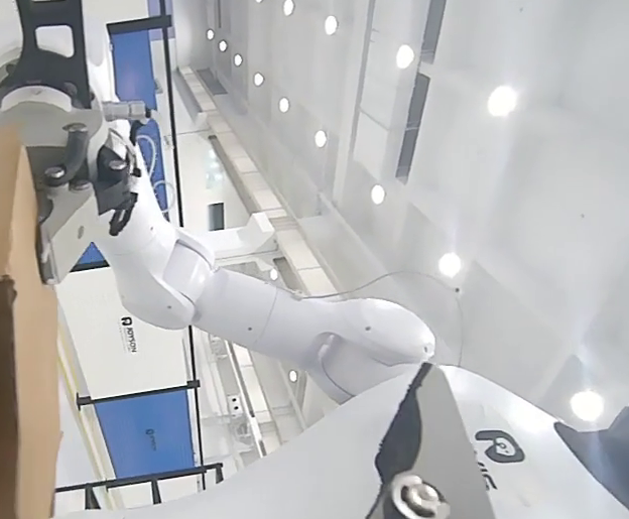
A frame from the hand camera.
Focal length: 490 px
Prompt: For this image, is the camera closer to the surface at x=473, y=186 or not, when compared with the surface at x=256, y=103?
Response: yes

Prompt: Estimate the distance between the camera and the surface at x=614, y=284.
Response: about 4.24 m

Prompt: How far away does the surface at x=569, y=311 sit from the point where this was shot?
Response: about 4.51 m

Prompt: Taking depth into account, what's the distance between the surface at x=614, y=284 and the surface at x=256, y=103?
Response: about 5.21 m

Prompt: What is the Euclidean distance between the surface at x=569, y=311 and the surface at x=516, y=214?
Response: about 0.92 m

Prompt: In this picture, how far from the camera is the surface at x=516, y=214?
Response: about 4.80 m

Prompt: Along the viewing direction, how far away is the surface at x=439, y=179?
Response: about 5.38 m

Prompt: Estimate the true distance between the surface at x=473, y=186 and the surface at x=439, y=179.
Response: about 0.38 m

